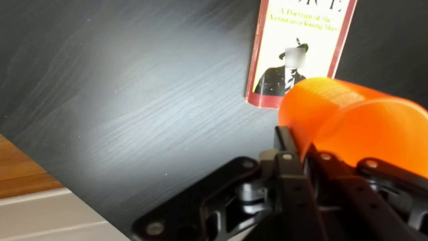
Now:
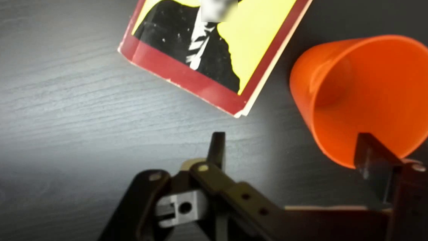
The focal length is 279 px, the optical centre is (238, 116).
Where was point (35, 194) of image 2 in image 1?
hidden
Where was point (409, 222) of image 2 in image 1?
on the gripper
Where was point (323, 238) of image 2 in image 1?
on the gripper
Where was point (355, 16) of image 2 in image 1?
[374, 28]
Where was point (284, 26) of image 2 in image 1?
[334, 55]
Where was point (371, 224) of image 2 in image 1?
on the gripper
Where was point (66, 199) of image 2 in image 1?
hidden
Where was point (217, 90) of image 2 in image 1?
hidden
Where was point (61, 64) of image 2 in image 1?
[214, 118]
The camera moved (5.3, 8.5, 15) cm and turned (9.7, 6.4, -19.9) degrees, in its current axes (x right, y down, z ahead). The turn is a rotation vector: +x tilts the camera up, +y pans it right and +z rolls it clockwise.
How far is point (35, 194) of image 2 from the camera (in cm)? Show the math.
In image 1: hidden, so can't triangulate
Depth ≈ 24.2 cm
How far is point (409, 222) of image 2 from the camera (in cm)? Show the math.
In image 1: it moves with the camera, so can't triangulate
Depth ≈ 7.9 cm
